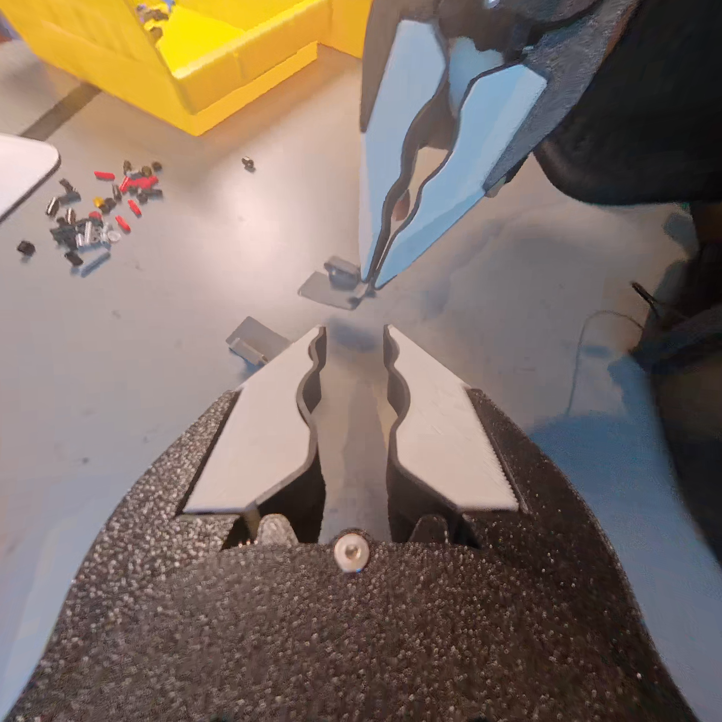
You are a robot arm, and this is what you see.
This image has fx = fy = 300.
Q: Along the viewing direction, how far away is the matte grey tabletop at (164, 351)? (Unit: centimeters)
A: That's 20.0 centimeters.
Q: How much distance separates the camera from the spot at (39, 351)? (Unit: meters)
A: Its depth is about 0.199 meters.
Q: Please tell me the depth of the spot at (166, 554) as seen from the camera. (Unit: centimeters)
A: Close to 5.5 centimeters.
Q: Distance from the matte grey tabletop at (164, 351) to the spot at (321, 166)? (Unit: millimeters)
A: About 210 millimeters apart.
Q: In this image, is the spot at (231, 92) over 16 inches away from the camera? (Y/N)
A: N
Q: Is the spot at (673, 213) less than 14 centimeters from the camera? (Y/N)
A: N
